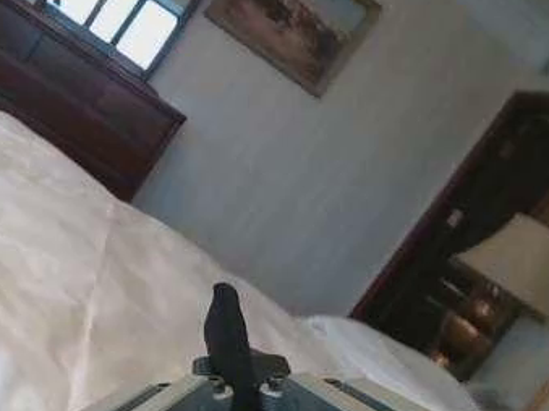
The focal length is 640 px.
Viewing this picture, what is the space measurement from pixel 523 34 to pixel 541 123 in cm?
54.1

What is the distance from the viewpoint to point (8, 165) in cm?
109.5

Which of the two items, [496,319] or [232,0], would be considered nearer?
[496,319]

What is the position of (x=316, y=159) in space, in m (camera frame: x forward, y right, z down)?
(3.740, 0.235, -0.263)

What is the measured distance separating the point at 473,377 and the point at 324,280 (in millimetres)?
1236

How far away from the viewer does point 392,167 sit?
3.865 metres

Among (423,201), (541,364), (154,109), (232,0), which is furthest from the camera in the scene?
(423,201)

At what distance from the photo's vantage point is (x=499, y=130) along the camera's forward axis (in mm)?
3857

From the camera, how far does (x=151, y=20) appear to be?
10.946 feet

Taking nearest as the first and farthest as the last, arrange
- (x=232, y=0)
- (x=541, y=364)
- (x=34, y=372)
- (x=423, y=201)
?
1. (x=34, y=372)
2. (x=541, y=364)
3. (x=232, y=0)
4. (x=423, y=201)

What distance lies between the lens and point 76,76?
287.3cm

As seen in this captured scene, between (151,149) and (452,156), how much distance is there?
1877 mm

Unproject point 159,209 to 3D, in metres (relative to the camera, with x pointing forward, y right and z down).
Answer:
(3.577, -0.653, 0.024)

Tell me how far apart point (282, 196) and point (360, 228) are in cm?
52.5

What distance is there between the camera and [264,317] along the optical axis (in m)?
1.365

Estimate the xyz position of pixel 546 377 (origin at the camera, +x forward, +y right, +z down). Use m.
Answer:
(2.531, 1.025, 0.658)

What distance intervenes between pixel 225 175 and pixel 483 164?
1.502 metres

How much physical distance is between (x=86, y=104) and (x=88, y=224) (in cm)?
201.8

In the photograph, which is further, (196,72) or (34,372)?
(196,72)

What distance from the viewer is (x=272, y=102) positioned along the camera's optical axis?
3610mm

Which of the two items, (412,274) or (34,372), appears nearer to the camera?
(34,372)

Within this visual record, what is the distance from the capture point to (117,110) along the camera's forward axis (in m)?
2.953

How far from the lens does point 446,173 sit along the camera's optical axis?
12.975 ft
